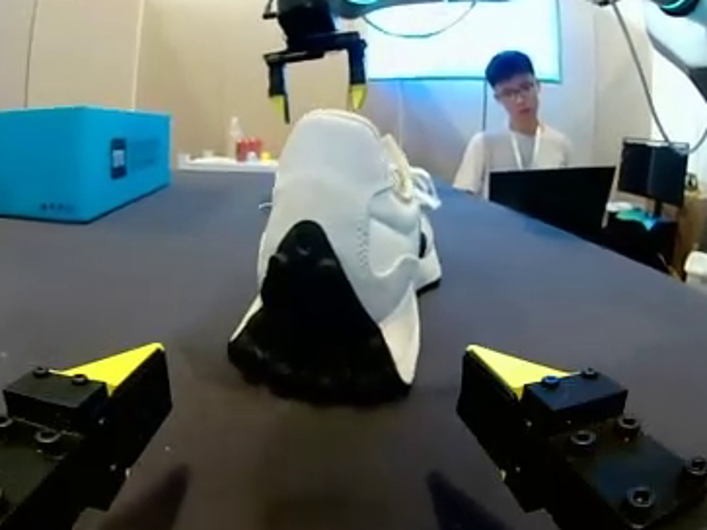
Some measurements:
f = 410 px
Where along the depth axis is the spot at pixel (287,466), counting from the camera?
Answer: Estimated at 137 millimetres.
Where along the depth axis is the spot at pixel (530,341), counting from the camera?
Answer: Estimated at 238 millimetres.
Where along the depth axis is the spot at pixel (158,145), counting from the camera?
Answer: Estimated at 655 millimetres.
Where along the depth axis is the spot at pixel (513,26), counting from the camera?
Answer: Estimated at 1557 millimetres.
